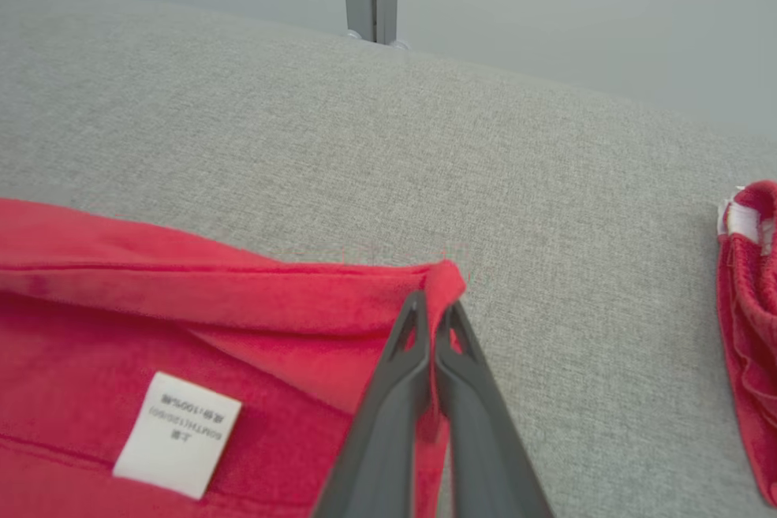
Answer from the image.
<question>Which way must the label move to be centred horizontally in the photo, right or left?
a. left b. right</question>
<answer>b</answer>
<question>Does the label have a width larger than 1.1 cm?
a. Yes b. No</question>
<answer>a</answer>
